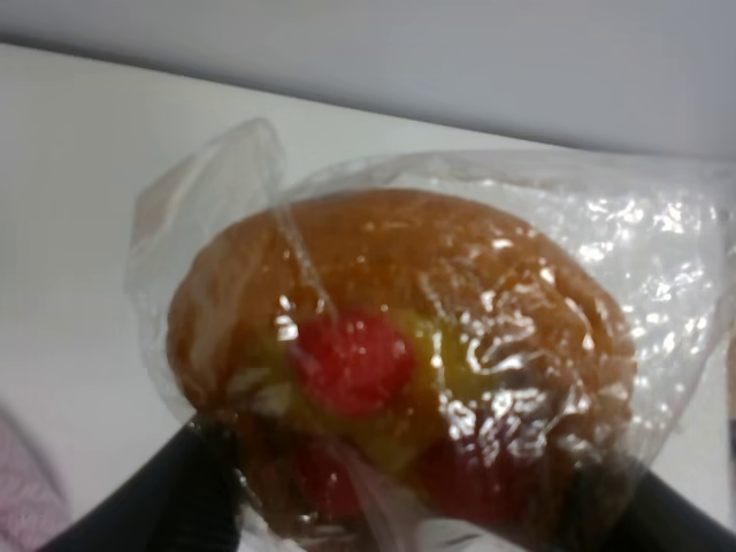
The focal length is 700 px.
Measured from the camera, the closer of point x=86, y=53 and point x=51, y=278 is point x=51, y=278.
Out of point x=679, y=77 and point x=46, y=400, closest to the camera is point x=46, y=400.
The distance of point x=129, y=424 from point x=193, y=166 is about 102 mm.
